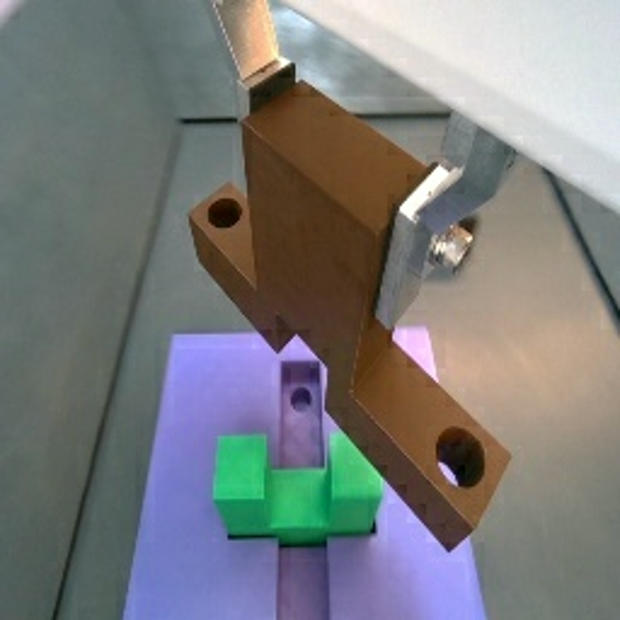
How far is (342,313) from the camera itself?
14.9 cm

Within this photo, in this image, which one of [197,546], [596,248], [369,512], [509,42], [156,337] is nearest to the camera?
[509,42]

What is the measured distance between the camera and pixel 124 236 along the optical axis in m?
0.446

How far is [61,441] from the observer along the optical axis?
32.2 cm

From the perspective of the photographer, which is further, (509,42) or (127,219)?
(127,219)

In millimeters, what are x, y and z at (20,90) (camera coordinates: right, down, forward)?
(-294, -174, 392)

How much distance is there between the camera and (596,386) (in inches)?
14.48

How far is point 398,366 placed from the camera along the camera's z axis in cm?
18.3

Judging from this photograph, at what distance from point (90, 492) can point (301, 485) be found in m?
0.197

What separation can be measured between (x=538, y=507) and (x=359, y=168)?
303 mm

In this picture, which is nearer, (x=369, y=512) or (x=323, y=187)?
(x=323, y=187)

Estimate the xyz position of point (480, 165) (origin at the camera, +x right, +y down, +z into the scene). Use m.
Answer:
(0.044, -0.027, 0.093)

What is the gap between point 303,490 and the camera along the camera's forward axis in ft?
0.864

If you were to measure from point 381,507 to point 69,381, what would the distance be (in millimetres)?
284

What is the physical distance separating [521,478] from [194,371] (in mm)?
291

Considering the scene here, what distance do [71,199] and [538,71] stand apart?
0.450m

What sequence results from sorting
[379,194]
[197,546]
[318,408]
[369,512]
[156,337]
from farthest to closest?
[156,337] → [318,408] → [197,546] → [369,512] → [379,194]

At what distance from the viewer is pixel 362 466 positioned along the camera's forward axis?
227mm

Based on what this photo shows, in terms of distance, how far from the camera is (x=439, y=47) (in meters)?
0.068

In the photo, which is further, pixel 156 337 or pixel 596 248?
pixel 596 248

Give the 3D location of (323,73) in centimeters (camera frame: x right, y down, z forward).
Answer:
(3.2, -27.9, 58.8)

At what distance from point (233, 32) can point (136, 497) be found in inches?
11.75

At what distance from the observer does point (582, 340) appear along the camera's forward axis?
1.289 ft
